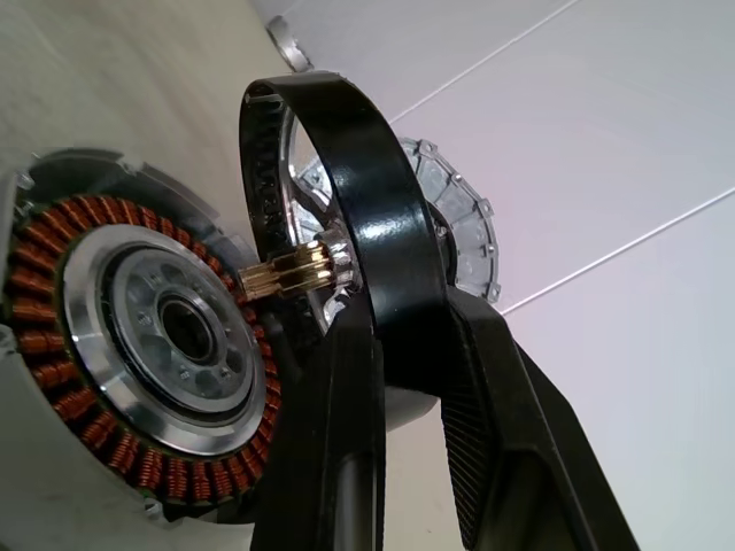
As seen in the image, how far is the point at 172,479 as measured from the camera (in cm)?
9.8

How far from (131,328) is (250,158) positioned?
7.4 cm

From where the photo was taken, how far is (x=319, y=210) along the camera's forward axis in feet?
0.54

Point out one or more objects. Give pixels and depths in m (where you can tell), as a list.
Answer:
- shaft (286, 276): 0.133 m
- dark ring (332, 148)

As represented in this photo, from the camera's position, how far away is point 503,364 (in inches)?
2.58

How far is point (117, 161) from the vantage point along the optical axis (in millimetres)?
125

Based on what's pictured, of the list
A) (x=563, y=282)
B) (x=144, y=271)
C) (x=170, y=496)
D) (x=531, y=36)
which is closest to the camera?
(x=170, y=496)

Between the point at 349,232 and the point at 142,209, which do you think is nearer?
the point at 349,232

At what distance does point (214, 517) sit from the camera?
0.11m

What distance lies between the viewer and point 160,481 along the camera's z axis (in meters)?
0.10

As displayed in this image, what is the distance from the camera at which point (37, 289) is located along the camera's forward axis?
0.10m

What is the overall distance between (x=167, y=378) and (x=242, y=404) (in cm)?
2.7

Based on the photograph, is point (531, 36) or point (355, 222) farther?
point (531, 36)

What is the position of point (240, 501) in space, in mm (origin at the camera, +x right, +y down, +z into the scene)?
(-31, 57, 114)

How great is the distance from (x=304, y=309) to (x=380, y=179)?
3.24 inches

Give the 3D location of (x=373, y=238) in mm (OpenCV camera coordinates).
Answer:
(2, -7, 78)

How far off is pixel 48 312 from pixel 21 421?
2.8cm

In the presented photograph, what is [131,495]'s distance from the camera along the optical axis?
0.09 metres
